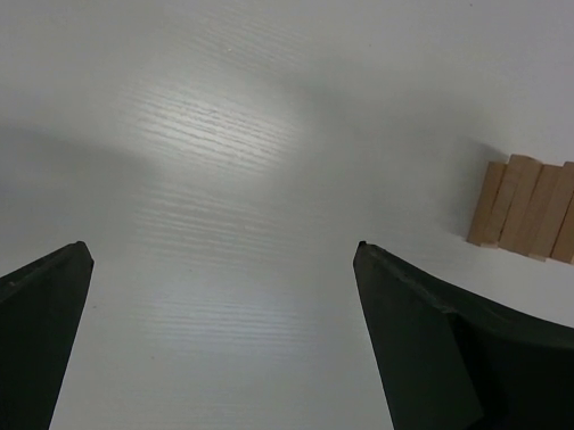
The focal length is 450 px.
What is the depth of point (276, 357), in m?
0.340
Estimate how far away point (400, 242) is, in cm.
36.4
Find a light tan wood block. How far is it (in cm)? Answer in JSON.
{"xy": [548, 180], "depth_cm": 34.3}
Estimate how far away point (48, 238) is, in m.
0.258
